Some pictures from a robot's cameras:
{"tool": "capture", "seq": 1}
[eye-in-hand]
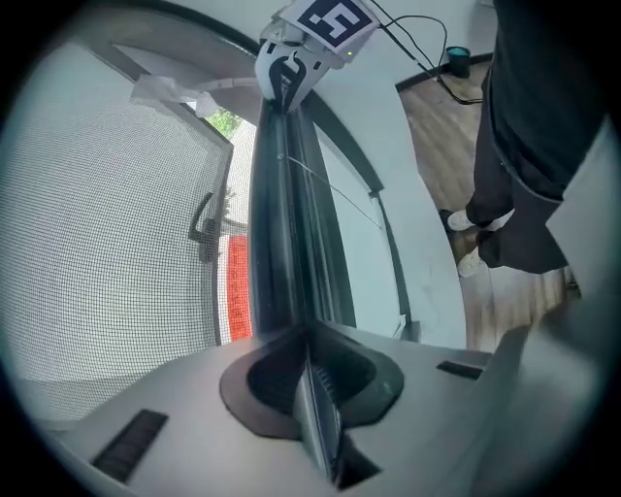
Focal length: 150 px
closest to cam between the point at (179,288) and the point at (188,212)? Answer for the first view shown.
point at (179,288)
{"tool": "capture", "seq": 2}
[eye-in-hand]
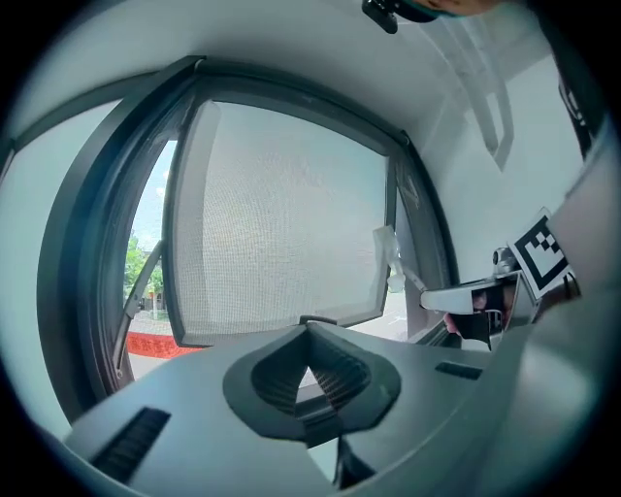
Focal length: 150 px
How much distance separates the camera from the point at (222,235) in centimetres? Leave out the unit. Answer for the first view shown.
37.3
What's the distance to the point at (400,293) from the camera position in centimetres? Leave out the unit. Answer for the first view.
79.2
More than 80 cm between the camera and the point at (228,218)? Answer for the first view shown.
no
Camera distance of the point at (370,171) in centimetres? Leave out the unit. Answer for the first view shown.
78.3
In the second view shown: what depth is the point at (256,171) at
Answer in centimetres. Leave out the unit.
39.0
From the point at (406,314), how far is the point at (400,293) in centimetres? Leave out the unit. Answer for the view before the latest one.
13.3
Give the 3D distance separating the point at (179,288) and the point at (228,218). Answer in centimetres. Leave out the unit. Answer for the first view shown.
23.0
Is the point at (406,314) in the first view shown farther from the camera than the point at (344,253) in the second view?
yes
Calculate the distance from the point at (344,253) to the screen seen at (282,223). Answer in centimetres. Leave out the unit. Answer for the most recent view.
25.8
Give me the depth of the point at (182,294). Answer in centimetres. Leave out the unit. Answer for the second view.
32.9
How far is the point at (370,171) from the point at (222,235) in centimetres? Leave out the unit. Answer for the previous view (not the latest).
84.1
